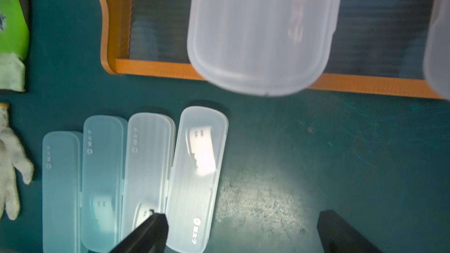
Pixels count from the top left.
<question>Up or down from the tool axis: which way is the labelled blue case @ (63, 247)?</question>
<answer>down</answer>
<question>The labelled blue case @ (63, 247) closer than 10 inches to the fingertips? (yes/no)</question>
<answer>no</answer>
